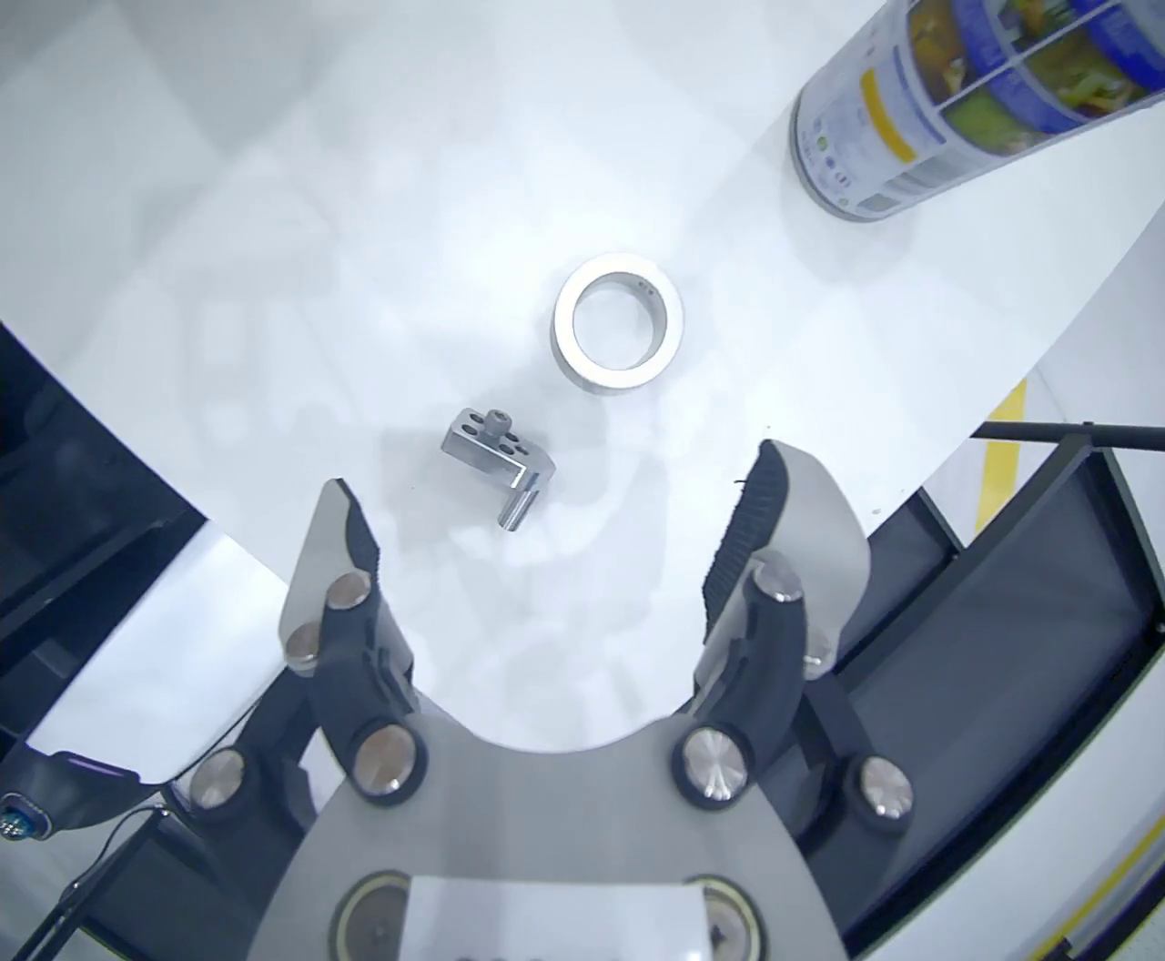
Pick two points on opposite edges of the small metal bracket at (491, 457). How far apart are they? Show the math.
True size ≈ 4.2 cm
Edge pixels: (454, 420), (534, 501)
Apparent size = √((534 - 454)² + (501 - 420)²) = 114 px
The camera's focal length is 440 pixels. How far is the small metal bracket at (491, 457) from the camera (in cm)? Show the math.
Distance = focal length · true size / apparent size = 440 · 4.2 / 114 = 16.2 cm
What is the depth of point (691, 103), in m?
0.16
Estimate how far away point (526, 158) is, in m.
0.16
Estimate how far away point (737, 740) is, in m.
0.06
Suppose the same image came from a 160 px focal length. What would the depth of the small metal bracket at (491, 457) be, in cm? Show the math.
Distance = focal length · true size / apparent size = 160 · 4.2 / 114 = 5.9 cm
